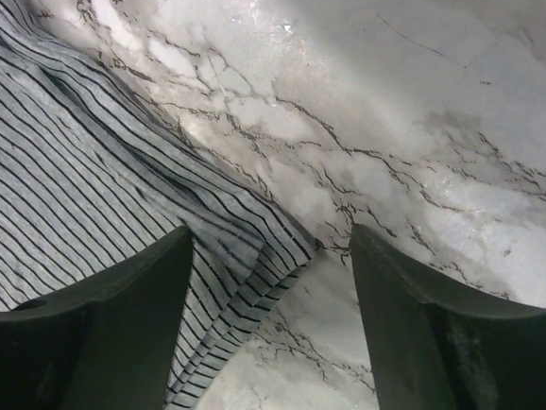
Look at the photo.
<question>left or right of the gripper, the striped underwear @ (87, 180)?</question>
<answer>Left.</answer>
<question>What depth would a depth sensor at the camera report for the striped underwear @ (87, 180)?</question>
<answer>166 mm.</answer>
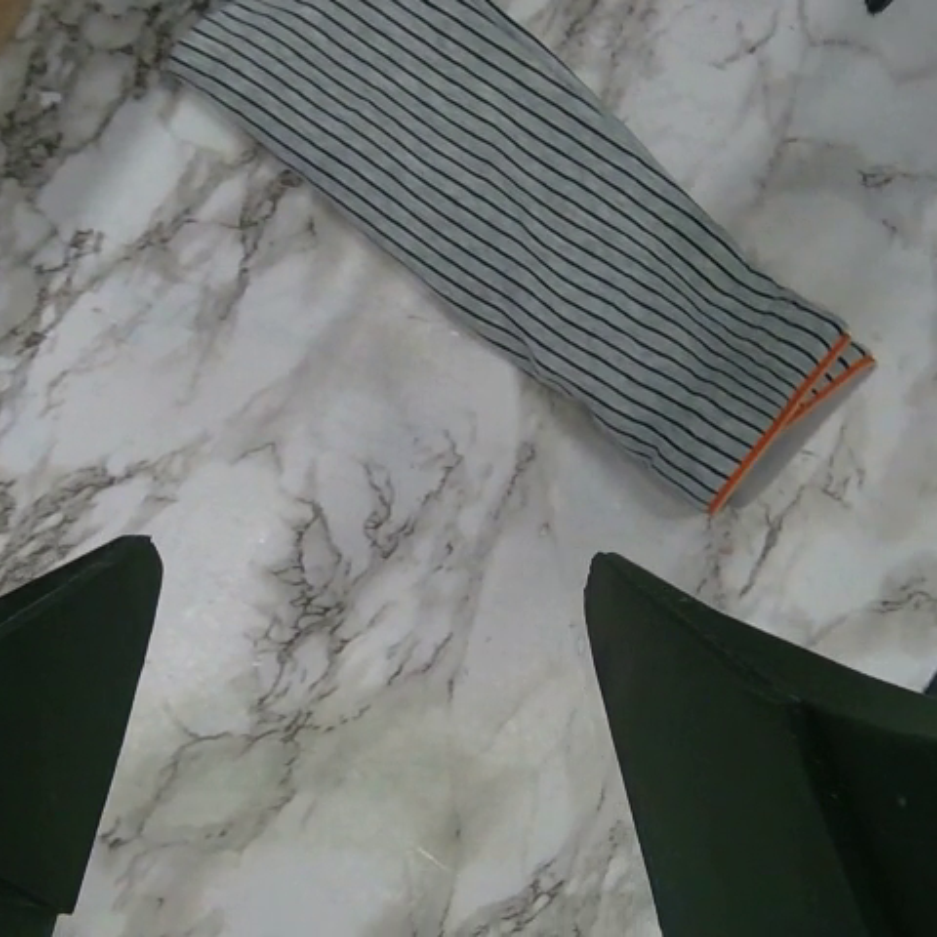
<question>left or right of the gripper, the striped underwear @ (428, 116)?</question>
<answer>Right.</answer>
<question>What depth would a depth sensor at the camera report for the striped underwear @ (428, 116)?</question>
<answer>279 mm.</answer>
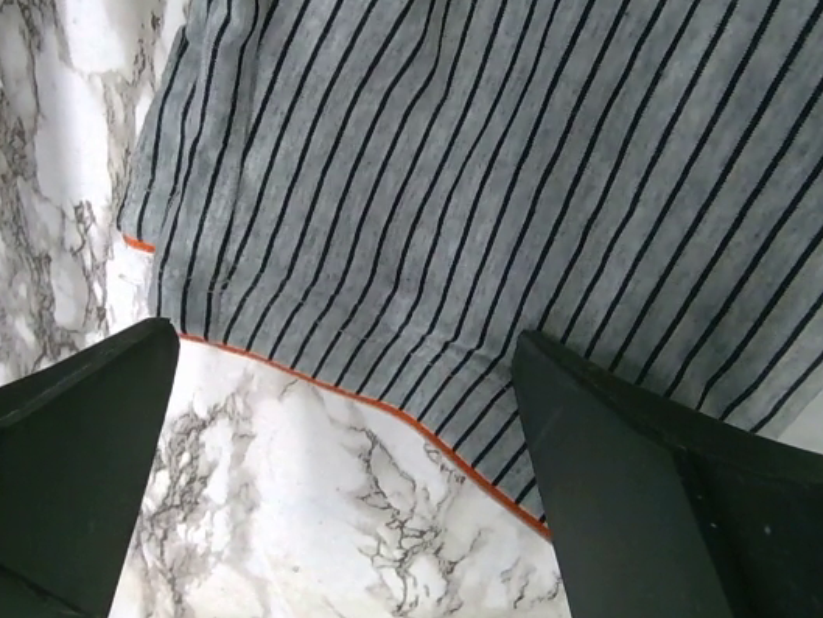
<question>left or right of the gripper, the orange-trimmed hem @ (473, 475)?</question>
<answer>Right.</answer>
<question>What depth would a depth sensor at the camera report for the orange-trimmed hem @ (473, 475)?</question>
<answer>167 mm.</answer>
